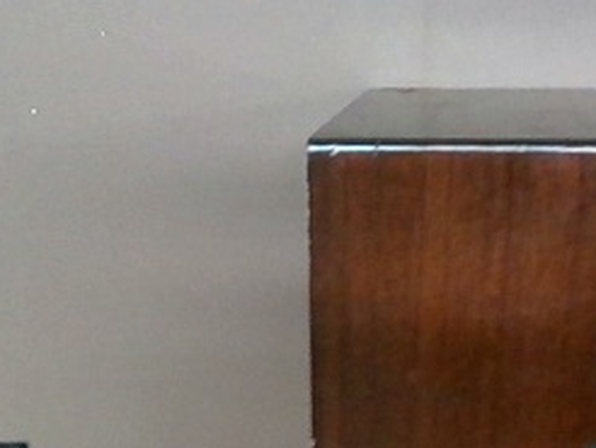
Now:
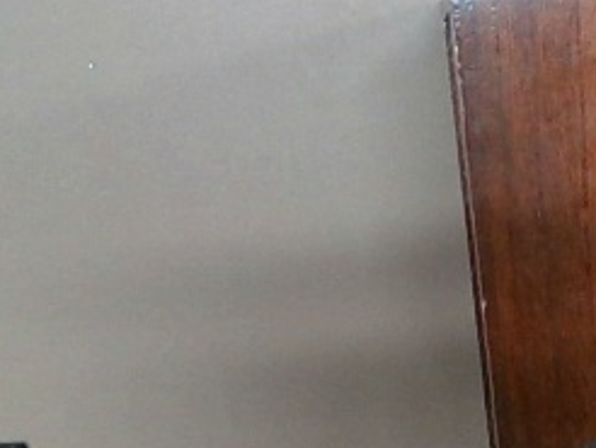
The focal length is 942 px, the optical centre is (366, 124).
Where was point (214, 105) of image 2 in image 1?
[145, 162]
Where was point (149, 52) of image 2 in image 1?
[88, 105]
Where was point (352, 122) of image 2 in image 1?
[273, 194]
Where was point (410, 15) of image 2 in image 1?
[338, 100]
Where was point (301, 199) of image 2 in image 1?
[218, 261]
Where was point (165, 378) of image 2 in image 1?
[77, 410]
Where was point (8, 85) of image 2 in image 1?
out of view
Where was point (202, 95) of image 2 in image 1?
[134, 152]
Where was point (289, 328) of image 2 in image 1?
[195, 378]
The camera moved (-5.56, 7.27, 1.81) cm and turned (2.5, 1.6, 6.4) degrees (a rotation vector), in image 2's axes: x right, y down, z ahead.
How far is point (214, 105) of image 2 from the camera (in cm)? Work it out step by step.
Same point in image 1: (145, 162)
Lens distortion: small
Without the rotation = (145, 162) rotated by (-2.5, -1.6, -6.4) degrees = (124, 230)
Shift in y = 230 - 105 = 125 px
Pixels from centre = 230 - 124 = 106 px
Depth = (focal length * move down - pixels from centre * move ahead) / shift = (942 * 7.27 - 106 * 1.81) / 125 = (6848.34 - 191.86) / 125 = 6656.48 / 125 = 53.3 cm
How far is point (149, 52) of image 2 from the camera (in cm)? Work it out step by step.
Same point in image 1: (88, 105)
Lens distortion: small
Without the rotation = (88, 105) rotated by (-2.5, -1.6, -6.4) degrees = (61, 179)
Shift in y = 179 - 52 = 127 px
Pixels from centre = 179 - 124 = 55 px
Depth = (focal length * move down - pixels from centre * move ahead) / shift = (942 * 7.27 - 55 * 1.81) / 127 = (6848.34 - 99.55) / 127 = 6748.79 / 127 = 53.1 cm
